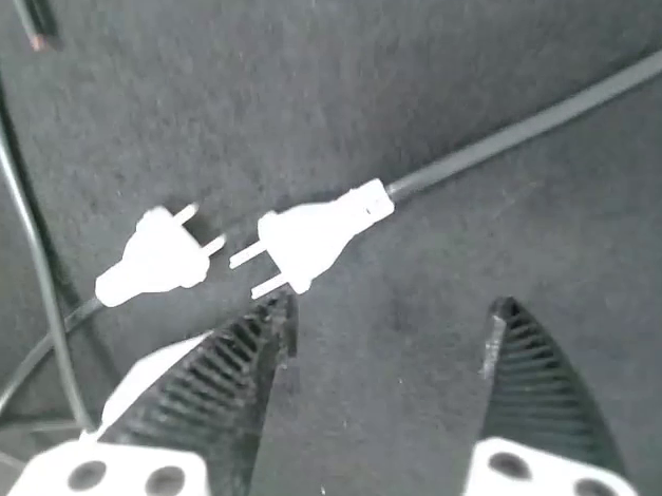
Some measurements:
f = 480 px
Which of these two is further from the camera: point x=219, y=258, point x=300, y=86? point x=219, y=258
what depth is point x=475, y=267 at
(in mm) 155
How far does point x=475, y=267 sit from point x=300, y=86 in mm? 78
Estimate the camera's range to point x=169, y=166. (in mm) 147
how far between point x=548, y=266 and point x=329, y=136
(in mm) 80
